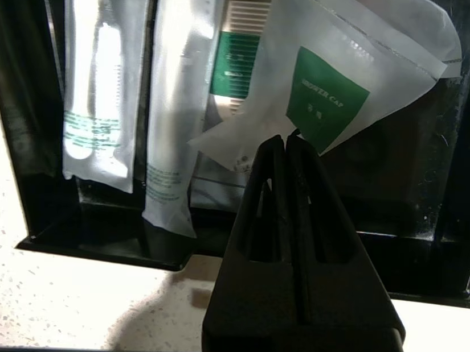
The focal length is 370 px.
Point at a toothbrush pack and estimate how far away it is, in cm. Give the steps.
Location: (94, 88)
Opposite edges: (66, 74), (142, 75)
Apparent size = √((142 − 66)² + (75 − 74)²) = 76 px
Real size ≈ 3.4 cm
Distance from the camera = focal length × real size / apparent size = 370 × 3.4 / 76 = 16.6 cm
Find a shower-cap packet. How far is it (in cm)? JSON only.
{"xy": [339, 79], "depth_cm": 14.1}
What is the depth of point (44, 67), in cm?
17.8
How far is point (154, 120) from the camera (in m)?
0.168
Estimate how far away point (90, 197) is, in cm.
21.1
